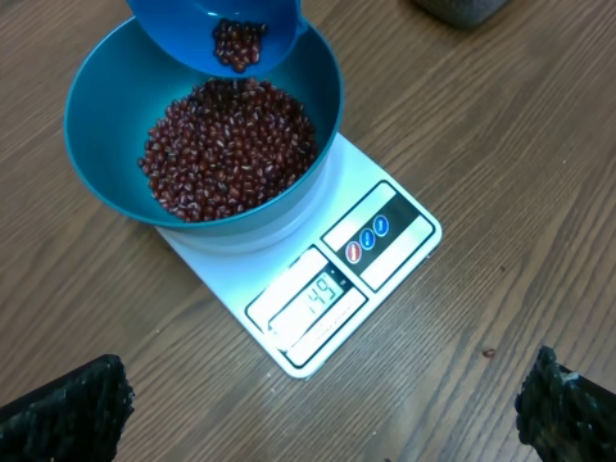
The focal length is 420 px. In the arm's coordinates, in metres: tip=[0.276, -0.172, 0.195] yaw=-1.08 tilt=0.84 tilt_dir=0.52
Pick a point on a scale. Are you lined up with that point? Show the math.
Scale: at (303, 275)
Spot straight below the gripper: (341, 393)
Offset right in the image ≈ -0.026 m
Offset up in the image ≈ 0.076 m
Image right, in the arm's axes = (cos(yaw), sin(yaw)) = (cos(-1.08), sin(-1.08)) = (0.471, -0.882)
Image up, in the arm's axes = (-sin(yaw), cos(yaw)) = (0.882, 0.471)
Move = offset right × image right + offset up × image up = -0.026 × (0.471, -0.882) + 0.076 × (0.882, 0.471) = (0.055, 0.059) m
New position = tip + move = (0.276, -0.172) + (0.055, 0.059) = (0.331, -0.113) m
Length of the move = √(0.055² + 0.059²) = 0.081 m
Lined up (within 0.02 m)? 0.081 ≥ 0.02, so no
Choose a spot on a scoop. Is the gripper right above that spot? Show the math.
Scoop: at (179, 21)
Spot straight below the gripper: (341, 393)
Offset right in the image ≈ -0.107 m
Offset up in the image ≈ 0.228 m
Image right, in the arm's axes = (cos(yaw), sin(yaw)) = (cos(-1.08), sin(-1.08)) = (0.471, -0.882)
Image up, in the arm's axes = (-sin(yaw), cos(yaw)) = (0.882, 0.471)
Move = offset right × image right + offset up × image up = -0.107 × (0.471, -0.882) + 0.228 × (0.882, 0.471) = (0.151, 0.202) m
New position = tip + move = (0.276, -0.172) + (0.151, 0.202) = (0.427, 0.030) m
Length of the move = √(0.151² + 0.202²) = 0.252 m
Lined up (within 0.02 m)? 0.252 ≥ 0.02, so no
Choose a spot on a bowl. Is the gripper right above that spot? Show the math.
Bowl: at (132, 78)
Spot straight below the gripper: (341, 393)
Offset right in the image ≈ -0.145 m
Offset up in the image ≈ 0.201 m
Image right, in the arm's axes = (cos(yaw), sin(yaw)) = (cos(-1.08), sin(-1.08)) = (0.471, -0.882)
Image up, in the arm's axes = (-sin(yaw), cos(yaw)) = (0.882, 0.471)
Move = offset right × image right + offset up × image up = -0.145 × (0.471, -0.882) + 0.201 × (0.882, 0.471) = (0.109, 0.223) m
New position = tip + move = (0.276, -0.172) + (0.109, 0.223) = (0.385, 0.051) m
Length of the move = √(0.109² + 0.223²) = 0.248 m
Lined up (within 0.02 m)? 0.248 ≥ 0.02, so no
